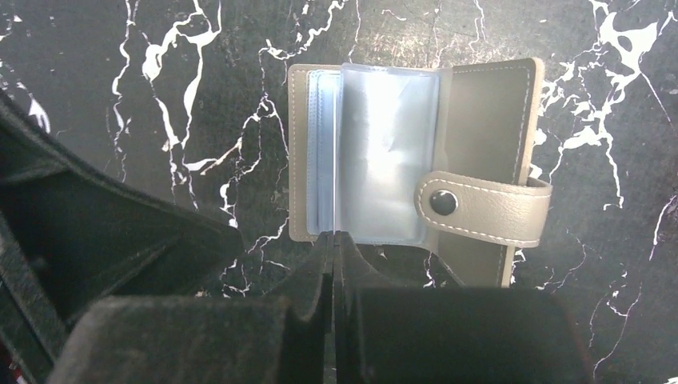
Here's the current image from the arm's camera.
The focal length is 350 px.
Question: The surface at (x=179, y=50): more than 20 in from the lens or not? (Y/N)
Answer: N

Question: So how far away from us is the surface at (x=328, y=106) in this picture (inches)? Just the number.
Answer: 7.7

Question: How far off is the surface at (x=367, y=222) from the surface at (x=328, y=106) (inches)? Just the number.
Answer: 2.7

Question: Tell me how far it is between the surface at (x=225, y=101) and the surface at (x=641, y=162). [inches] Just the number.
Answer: 9.4

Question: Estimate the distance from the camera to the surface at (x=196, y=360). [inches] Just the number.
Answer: 1.2

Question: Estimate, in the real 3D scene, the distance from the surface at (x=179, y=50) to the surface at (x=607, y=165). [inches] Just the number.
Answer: 9.9

